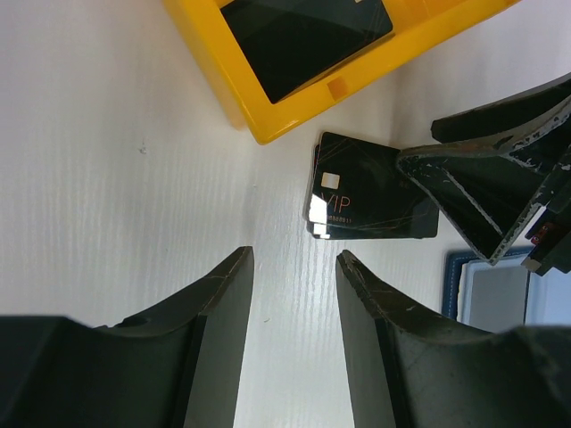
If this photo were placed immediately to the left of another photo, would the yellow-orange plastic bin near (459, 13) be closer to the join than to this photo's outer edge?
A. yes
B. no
A. yes
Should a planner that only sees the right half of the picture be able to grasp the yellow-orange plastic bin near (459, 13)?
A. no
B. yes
B. yes
